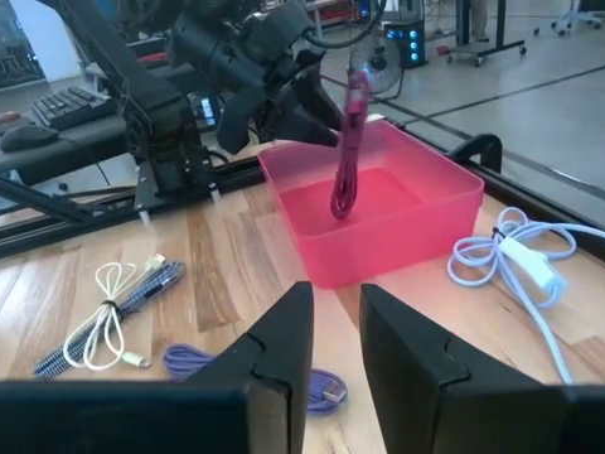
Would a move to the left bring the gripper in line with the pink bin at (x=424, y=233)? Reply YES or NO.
NO
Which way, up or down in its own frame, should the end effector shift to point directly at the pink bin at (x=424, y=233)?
down
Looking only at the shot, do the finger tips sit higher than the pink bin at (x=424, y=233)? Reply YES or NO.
NO
